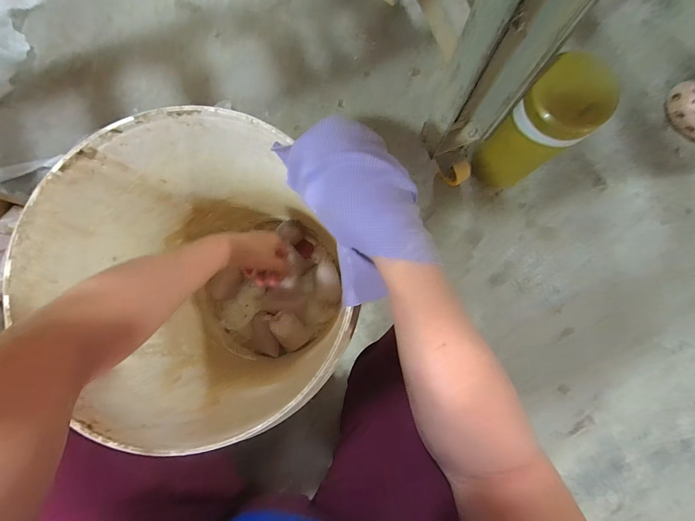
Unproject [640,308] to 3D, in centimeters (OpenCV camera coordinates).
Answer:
(54.8, 9.0, 57.8)

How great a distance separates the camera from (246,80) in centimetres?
68.2

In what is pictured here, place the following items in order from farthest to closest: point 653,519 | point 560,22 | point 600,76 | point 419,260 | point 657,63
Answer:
point 657,63 → point 653,519 → point 600,76 → point 560,22 → point 419,260

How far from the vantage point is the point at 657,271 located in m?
0.594

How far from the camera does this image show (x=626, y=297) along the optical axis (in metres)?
0.580

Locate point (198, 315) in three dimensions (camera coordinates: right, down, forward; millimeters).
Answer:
(-265, 99, 549)

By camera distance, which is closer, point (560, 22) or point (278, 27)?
point (560, 22)

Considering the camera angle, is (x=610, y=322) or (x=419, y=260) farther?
(x=610, y=322)

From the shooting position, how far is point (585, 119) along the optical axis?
0.421 meters

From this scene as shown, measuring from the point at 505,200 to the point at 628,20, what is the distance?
0.489 m

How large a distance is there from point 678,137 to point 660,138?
26mm

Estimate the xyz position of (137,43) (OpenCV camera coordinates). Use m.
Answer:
(-0.476, -0.492, 0.700)

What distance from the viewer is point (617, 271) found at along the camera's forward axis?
0.605m

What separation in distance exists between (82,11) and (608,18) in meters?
1.167

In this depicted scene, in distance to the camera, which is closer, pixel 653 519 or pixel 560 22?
pixel 560 22

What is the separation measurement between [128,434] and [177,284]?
133 millimetres

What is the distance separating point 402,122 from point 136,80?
1.957 feet

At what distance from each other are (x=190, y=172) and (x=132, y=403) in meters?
0.269

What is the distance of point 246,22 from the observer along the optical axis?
2.310 feet

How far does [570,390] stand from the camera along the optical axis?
23.57 inches

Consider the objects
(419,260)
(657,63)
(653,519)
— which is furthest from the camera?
(657,63)

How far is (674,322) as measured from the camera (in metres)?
0.570

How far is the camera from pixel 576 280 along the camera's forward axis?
607 mm
